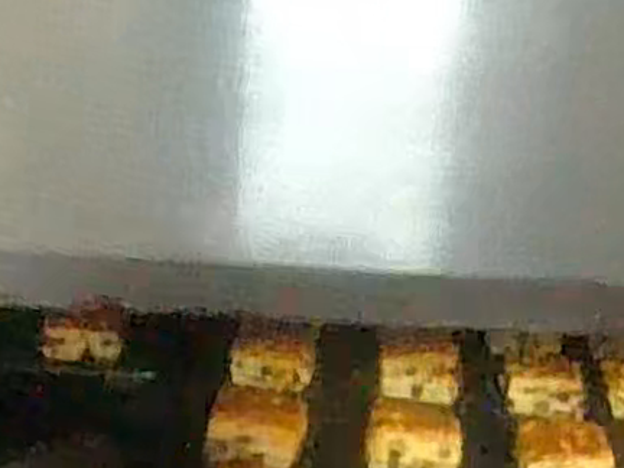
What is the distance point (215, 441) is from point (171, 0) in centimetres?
32.5

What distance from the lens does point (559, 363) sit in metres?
0.804

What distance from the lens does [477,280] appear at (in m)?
0.838

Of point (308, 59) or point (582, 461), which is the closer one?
point (582, 461)

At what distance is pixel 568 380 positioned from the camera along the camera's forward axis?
769 millimetres

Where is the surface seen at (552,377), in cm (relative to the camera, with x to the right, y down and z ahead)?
(18.3, 10.9, 76.5)

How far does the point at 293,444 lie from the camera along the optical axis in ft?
2.235

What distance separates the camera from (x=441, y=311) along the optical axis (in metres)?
0.840

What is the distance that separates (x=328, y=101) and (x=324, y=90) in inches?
0.40

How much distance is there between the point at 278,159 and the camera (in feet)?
2.679

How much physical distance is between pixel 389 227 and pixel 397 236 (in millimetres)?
10

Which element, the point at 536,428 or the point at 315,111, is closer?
the point at 536,428

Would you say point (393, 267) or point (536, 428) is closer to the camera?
point (536, 428)

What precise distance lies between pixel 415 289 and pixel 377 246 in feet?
0.157

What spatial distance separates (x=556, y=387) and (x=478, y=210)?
16.1cm

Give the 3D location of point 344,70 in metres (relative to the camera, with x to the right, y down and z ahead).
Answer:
(0.026, -0.130, 0.808)

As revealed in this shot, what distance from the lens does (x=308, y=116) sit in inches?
32.33

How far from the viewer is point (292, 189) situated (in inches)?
32.53

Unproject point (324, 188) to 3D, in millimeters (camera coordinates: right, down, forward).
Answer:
(10, -37, 830)

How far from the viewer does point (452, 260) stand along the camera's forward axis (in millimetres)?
839

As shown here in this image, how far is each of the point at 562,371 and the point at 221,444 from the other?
0.953 ft
